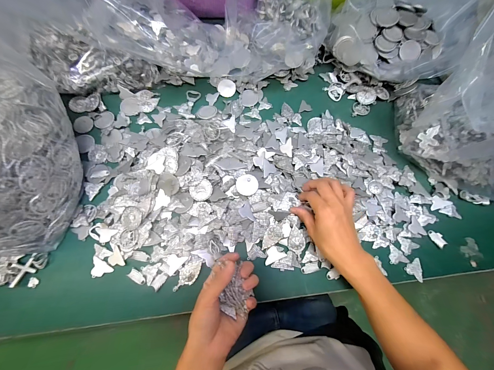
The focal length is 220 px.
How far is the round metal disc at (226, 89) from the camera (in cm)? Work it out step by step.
Opposite edges: (217, 88), (236, 88)
Physical size ~ 4.0 cm
Size in pixels = 236 - 217 = 19 px
Distance = focal length * physical size / size in pixels = 220 * 4.0 / 19 = 46.3 cm
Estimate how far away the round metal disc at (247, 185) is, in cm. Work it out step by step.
Opposite edges: (235, 185), (258, 185)
Physical size ~ 3.9 cm
Size in pixels = 258 - 235 = 23 px
Distance = focal length * physical size / size in pixels = 220 * 3.9 / 23 = 37.3 cm
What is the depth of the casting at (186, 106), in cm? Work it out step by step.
Opposite edges: (193, 90), (185, 118)
Physical size ~ 5.9 cm
Size in pixels = sqrt((193 - 185)**2 + (118 - 90)**2) = 29 px
Distance = focal length * physical size / size in pixels = 220 * 5.9 / 29 = 44.8 cm
